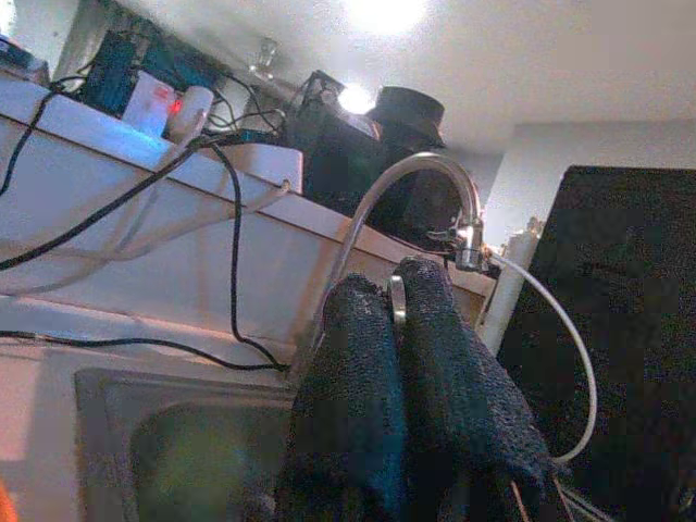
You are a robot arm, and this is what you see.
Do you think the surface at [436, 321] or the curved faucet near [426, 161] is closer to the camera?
The surface at [436, 321]
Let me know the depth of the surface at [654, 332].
554 millimetres
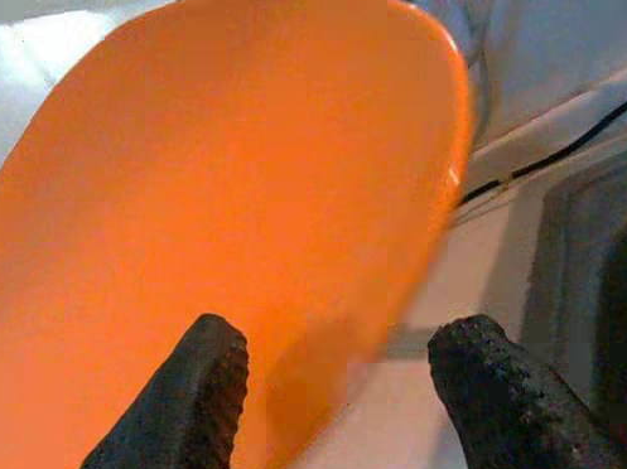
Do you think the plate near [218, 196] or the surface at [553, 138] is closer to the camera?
The plate near [218, 196]
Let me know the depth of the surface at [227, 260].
162 millimetres
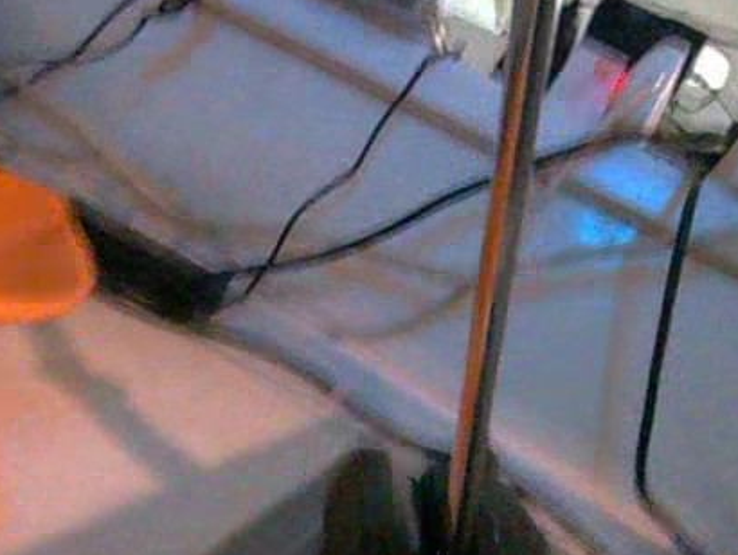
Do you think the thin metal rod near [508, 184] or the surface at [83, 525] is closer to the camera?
The thin metal rod near [508, 184]
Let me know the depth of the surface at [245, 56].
512 millimetres
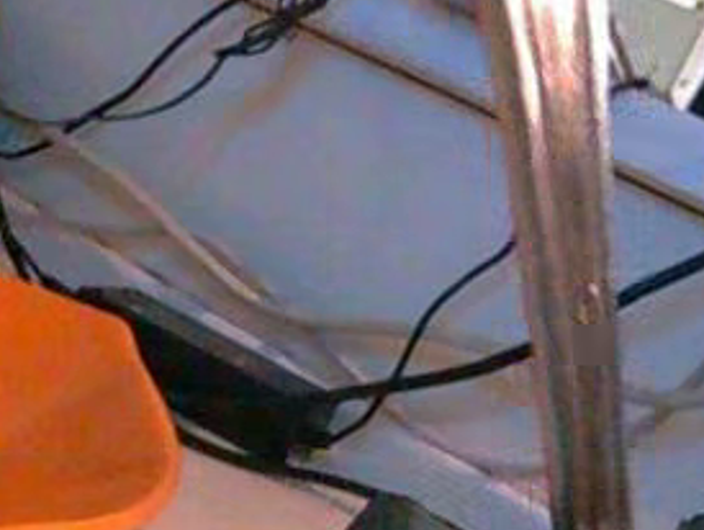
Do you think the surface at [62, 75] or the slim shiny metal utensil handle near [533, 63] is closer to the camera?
The slim shiny metal utensil handle near [533, 63]
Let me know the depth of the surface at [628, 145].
483 millimetres
